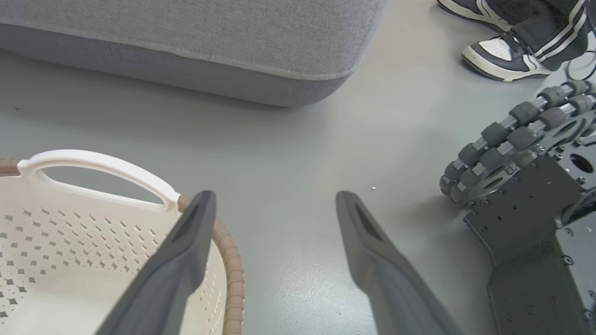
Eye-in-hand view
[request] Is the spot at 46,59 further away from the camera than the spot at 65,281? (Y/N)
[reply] Y
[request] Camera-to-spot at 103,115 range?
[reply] 42 centimetres
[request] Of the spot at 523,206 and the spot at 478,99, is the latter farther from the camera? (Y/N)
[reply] Y
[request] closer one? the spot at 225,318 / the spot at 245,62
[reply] The spot at 225,318
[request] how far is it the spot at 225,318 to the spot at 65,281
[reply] 20 centimetres
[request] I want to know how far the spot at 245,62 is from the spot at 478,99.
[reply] 51 centimetres
